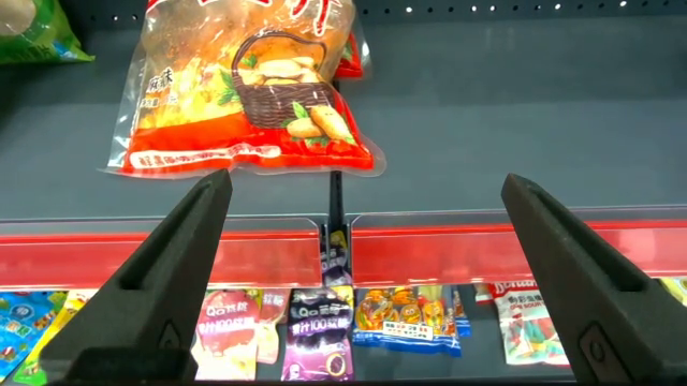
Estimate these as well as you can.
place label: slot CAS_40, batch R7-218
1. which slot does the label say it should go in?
slot CAS_40
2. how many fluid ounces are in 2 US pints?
2 US pints is 32 US fluid ounces.
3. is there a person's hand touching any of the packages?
No, no hand in view.
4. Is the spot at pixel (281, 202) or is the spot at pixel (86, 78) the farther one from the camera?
the spot at pixel (86, 78)
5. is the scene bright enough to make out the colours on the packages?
Yes, it's well lit and the package colours show clearly.
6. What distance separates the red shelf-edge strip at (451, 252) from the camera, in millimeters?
285 mm
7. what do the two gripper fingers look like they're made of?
They look like black plastic or rubber.
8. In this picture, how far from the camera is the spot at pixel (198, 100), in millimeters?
314 mm
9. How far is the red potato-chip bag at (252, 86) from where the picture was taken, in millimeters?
300 mm
